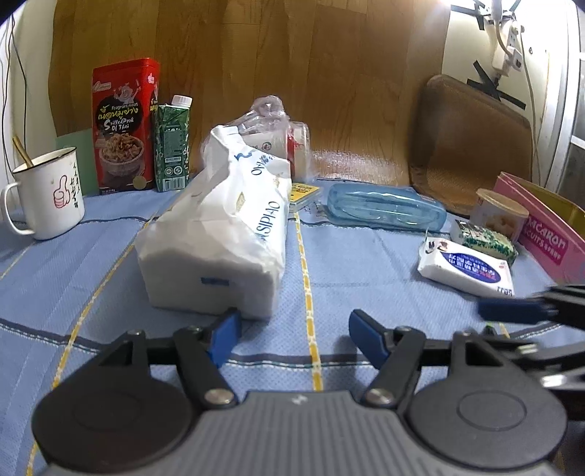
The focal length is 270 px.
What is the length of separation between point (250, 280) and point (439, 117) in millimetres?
507

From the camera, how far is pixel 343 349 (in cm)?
15.4

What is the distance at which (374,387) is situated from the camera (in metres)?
0.063

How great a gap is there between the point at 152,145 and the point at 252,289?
0.965 feet

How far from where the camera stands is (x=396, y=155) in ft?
1.632

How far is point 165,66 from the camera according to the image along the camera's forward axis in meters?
0.346

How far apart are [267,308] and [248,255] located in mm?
37

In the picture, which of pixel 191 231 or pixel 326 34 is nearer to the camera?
pixel 191 231

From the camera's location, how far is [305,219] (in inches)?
11.55

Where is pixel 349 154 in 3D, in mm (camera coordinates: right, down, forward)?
(96, -177, 484)

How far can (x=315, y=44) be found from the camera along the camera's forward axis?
368 mm

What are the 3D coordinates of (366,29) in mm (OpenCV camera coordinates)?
(120, -390, 356)

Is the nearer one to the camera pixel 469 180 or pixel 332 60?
pixel 332 60

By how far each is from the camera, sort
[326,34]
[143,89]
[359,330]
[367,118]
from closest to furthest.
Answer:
[359,330]
[143,89]
[326,34]
[367,118]

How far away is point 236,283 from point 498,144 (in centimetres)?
63.2

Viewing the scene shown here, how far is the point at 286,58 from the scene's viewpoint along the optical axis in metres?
0.377

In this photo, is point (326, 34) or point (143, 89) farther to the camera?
point (326, 34)

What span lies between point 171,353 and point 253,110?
39.8 centimetres

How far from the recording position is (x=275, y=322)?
0.548 feet

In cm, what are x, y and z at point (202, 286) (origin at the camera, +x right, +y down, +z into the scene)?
(-5.5, 2.1, 14.8)

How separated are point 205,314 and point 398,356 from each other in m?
0.125

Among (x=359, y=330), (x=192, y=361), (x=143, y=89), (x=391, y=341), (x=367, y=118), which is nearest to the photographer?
(x=192, y=361)

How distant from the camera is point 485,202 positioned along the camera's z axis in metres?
0.300
